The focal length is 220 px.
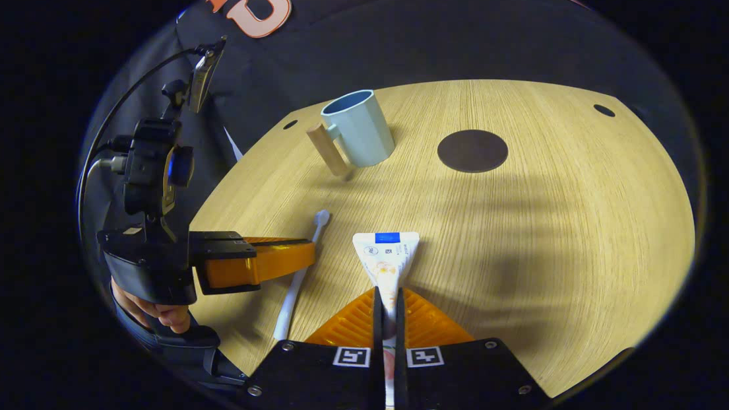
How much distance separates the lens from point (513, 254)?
13.5 cm

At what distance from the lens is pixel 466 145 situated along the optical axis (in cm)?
23.3

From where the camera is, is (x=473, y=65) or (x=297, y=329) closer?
(x=297, y=329)

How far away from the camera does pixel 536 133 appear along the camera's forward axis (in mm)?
196

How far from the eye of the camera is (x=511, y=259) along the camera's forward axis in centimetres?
13.4

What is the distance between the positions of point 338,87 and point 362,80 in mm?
88

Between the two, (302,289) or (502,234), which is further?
(302,289)

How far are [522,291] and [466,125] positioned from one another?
10.18 inches

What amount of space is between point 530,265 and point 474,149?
168 mm

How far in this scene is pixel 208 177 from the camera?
70.0cm

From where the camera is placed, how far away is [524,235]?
140 mm

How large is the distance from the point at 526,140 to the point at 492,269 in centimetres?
19.3

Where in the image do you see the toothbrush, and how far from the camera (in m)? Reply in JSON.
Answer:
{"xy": [299, 276], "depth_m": 0.205}

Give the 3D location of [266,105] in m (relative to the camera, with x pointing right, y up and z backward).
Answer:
(-0.399, 0.435, -0.678)

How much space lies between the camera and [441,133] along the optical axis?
0.268 meters

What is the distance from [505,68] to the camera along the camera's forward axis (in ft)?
0.938

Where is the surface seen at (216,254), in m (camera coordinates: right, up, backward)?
(-0.105, -0.039, -0.117)

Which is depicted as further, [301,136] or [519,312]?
[301,136]

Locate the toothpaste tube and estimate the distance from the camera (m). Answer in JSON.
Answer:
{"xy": [386, 257], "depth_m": 0.147}

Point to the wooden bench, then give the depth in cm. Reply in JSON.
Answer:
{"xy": [555, 236], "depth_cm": 12.3}
